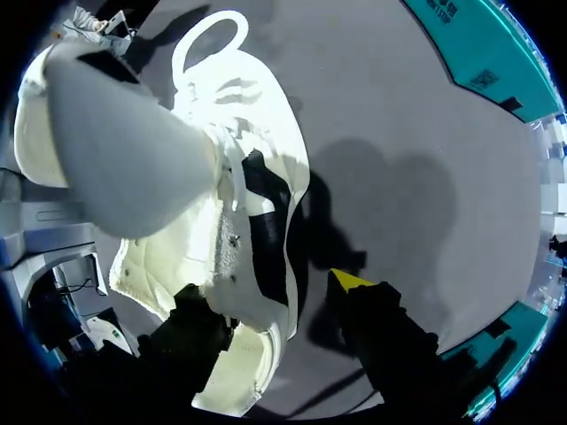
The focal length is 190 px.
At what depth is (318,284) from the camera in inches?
6.46

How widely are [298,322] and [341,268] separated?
7.5cm

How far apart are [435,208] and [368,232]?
0.262 ft

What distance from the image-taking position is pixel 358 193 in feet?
0.520

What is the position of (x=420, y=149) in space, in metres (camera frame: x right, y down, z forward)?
(0.133, -0.055, 0.149)

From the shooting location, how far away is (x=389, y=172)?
0.154 meters

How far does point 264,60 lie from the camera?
0.167m

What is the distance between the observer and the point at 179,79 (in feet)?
0.587

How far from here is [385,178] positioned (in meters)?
0.155

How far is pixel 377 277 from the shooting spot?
0.157 metres

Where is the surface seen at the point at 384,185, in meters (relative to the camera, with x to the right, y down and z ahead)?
(0.088, -0.017, 0.155)

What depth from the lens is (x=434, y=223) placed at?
0.487 feet

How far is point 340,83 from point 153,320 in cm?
40.3

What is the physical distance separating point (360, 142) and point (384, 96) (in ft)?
0.214

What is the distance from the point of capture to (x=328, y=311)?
0.164 meters

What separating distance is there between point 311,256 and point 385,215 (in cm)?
7.8

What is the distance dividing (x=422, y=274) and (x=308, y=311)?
0.412ft

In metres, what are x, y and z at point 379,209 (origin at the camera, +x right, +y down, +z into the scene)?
(0.083, 0.005, 0.156)
